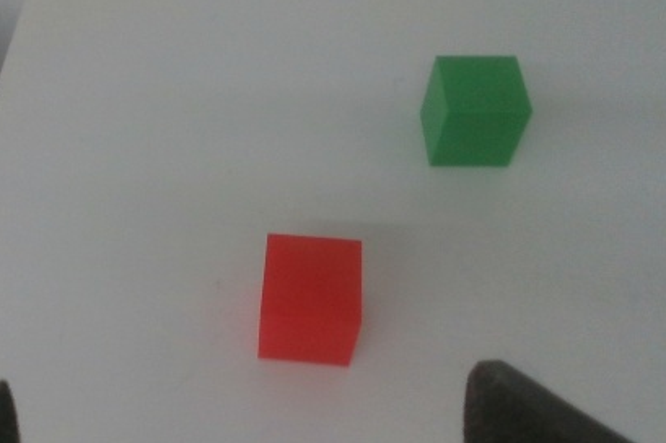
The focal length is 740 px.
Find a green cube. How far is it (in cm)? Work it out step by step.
Location: (476, 111)
Opposite edges: (420, 110), (530, 110)
Size in the image = 530 - 420 = 110 px
Actual size ≈ 6.8 cm
Depth = focal length * actual size / size in the image = 740 * 6.8 / 110 = 45.7 cm
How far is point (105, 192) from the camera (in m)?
0.461
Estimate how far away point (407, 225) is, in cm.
44.0
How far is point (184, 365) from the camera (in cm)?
39.2
